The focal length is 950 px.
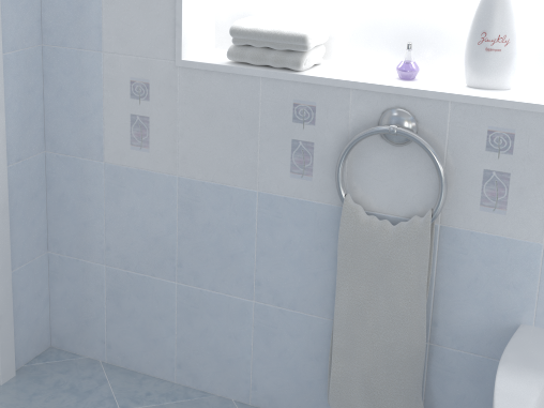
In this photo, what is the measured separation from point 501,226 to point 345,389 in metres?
0.61

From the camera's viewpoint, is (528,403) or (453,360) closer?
(528,403)

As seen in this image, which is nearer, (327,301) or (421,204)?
(421,204)

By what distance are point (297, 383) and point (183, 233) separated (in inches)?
21.1

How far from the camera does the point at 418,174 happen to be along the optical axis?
2416 mm

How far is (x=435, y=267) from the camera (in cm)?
248

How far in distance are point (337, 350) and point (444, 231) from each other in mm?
435

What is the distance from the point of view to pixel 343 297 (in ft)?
8.29

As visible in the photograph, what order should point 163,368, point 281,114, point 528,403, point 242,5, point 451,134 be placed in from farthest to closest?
point 163,368 > point 242,5 > point 281,114 > point 451,134 > point 528,403

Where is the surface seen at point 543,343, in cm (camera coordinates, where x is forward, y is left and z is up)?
(233, -64, -33)

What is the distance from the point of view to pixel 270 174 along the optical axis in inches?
102

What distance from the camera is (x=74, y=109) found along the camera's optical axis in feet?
9.18

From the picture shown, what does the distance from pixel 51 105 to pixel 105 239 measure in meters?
0.44

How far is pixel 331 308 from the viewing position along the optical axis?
264cm

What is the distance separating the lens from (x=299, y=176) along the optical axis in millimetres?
2555

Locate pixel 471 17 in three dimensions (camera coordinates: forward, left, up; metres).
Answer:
(2.43, -0.51, 0.48)

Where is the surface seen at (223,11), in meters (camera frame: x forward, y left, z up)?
(2.71, 0.14, 0.56)

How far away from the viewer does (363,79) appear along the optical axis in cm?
242

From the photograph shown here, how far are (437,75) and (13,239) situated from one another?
133 centimetres

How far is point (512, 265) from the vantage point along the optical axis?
239cm

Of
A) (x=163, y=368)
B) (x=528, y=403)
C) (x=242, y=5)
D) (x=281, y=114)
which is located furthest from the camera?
(x=163, y=368)

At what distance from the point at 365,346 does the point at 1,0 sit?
1.37 metres

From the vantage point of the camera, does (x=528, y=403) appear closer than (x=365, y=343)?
Yes
